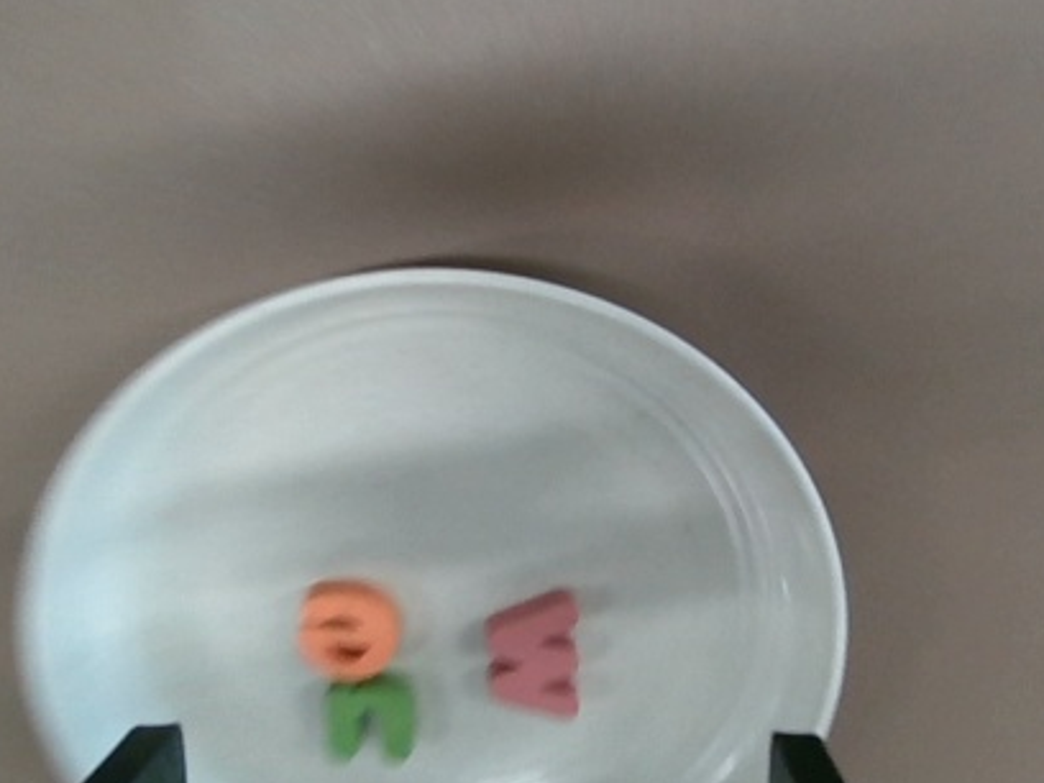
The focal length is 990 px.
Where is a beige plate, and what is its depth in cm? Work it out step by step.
Position in the image: (441, 415)
Endpoints: (19, 623), (845, 623)
Apparent size = 845 - 19 = 826 px
Real size: about 19.8 cm
Distance = focal length * real size / apparent size = 990 * 19.8 / 826 = 23.7 cm
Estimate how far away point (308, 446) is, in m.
0.24
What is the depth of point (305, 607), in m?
0.25
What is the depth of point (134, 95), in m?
0.22
